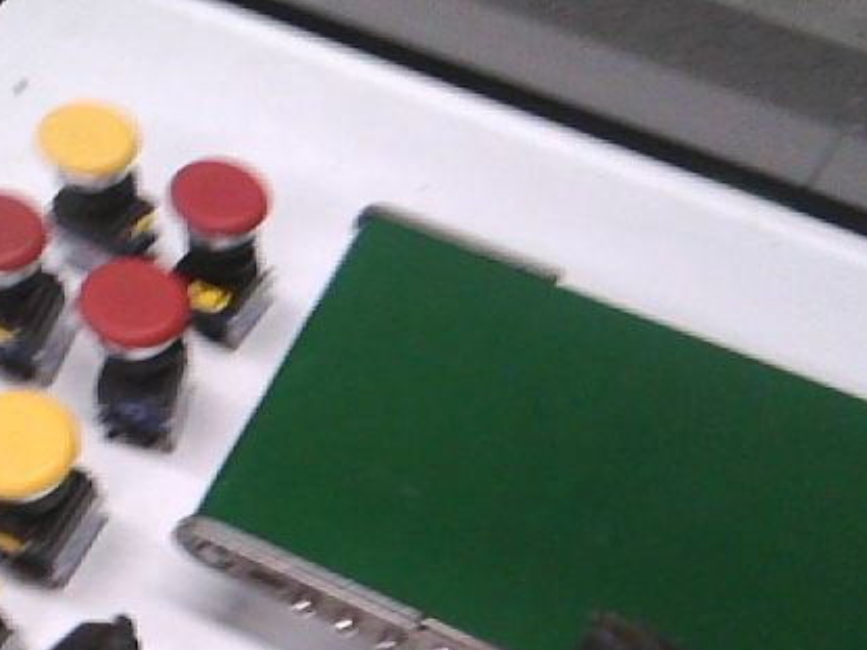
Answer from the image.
Q1. Planning a pinch grasp on the large red button seen at (134, 301): how wide is it? Tell me briefly.
A1. 35 mm

